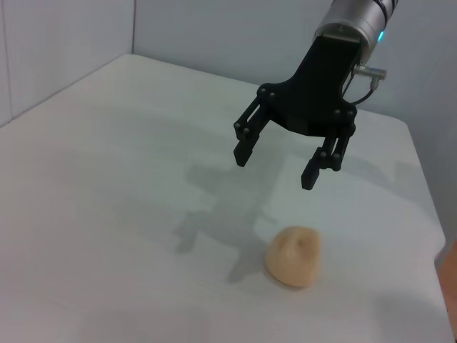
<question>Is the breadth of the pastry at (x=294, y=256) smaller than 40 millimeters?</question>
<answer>No.</answer>
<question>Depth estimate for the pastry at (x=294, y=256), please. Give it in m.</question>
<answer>About 0.417 meters from the camera.</answer>
